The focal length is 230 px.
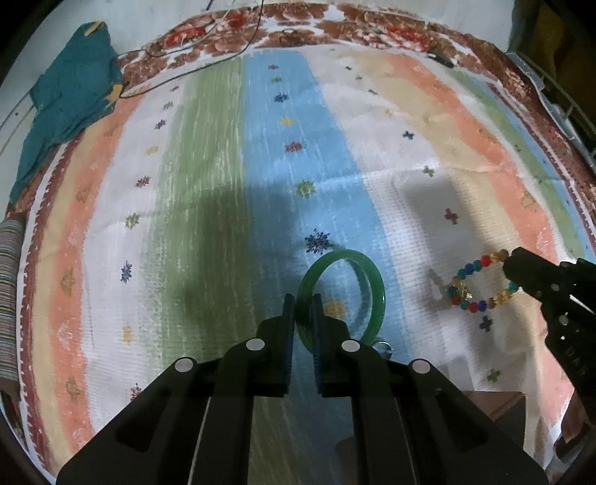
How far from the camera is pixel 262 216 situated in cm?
20.6

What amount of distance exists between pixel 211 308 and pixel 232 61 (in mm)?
472

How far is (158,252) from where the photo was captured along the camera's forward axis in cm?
18.7

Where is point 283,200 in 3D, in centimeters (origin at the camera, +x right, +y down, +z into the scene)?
(-1.7, -4.3, 21.2)

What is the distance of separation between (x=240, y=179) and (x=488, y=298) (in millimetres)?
281

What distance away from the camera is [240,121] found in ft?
0.85

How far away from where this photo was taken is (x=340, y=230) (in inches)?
7.80

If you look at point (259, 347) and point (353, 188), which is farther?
point (353, 188)

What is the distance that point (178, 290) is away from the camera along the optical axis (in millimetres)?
174

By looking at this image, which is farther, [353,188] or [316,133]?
[316,133]

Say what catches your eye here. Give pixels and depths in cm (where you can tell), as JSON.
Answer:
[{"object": "green bangle", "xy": [375, 290]}, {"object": "striped cloth", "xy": [208, 186], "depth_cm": 21.9}, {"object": "bead bracelet", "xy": [471, 299]}, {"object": "teal cloth", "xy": [70, 103]}]

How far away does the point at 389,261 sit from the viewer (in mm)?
186

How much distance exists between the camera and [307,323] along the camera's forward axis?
114 mm

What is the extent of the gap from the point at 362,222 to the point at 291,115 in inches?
6.83

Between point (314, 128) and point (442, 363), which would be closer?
point (442, 363)

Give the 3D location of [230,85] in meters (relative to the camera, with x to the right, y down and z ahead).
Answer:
(-0.119, -0.266, 0.300)

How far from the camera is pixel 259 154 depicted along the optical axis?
0.23 m

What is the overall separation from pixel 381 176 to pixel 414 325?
14.9cm
